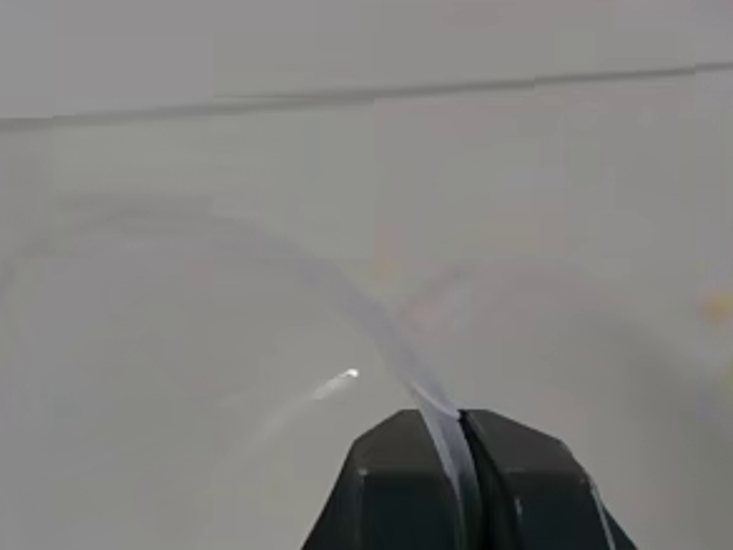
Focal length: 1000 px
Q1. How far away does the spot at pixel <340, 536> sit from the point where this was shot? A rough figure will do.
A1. 0.07 m

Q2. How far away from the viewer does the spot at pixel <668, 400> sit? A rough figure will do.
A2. 0.20 m

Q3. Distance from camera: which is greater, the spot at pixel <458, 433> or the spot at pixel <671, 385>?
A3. the spot at pixel <671, 385>

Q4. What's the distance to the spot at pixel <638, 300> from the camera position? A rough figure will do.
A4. 0.22 m

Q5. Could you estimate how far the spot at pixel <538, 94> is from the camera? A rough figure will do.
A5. 0.28 m

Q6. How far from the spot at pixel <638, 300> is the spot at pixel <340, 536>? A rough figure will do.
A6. 0.16 m

